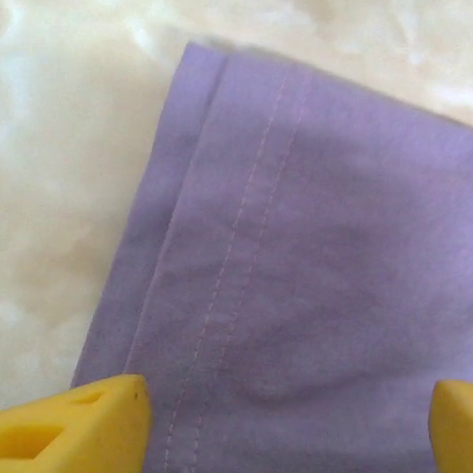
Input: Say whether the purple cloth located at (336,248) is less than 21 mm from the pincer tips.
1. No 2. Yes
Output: 1
